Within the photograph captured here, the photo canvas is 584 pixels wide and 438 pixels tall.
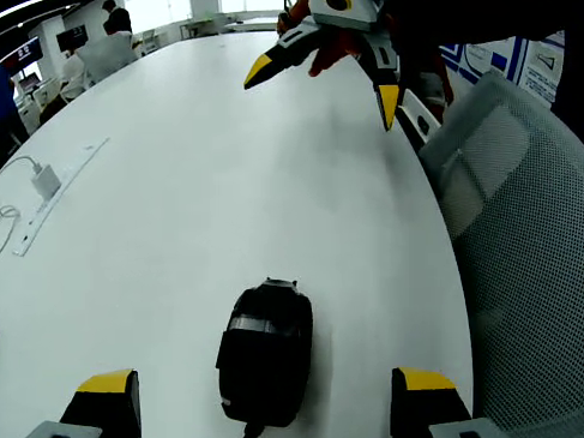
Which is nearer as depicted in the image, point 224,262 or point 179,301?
point 179,301

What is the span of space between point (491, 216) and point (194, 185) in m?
0.36

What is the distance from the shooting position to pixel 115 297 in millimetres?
196

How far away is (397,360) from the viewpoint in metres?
0.17

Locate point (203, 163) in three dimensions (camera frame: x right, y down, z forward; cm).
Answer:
(-11.9, -7.7, 32.9)

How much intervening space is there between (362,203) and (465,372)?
8.34 inches

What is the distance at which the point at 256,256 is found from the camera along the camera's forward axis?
0.767ft

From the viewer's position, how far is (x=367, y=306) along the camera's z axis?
0.20m

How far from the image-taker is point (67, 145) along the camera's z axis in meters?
0.41

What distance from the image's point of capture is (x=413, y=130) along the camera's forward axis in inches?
24.99

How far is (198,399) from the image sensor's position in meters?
0.15

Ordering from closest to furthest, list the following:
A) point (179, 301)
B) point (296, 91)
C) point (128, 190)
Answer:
point (179, 301) → point (128, 190) → point (296, 91)

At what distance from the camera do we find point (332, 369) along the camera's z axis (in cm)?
16.9

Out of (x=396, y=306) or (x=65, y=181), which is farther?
(x=65, y=181)

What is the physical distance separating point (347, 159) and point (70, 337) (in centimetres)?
39.8

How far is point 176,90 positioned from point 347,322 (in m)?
0.65

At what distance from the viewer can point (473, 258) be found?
243mm

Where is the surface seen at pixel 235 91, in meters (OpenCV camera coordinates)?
(-0.120, -0.287, 0.514)

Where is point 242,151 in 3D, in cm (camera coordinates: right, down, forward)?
(-6.7, -9.5, 34.6)

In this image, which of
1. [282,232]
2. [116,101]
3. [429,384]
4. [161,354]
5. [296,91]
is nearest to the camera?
[429,384]

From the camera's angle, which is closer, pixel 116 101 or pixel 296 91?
pixel 296 91

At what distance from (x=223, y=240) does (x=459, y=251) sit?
0.28 metres

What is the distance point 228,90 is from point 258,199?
37.7 cm
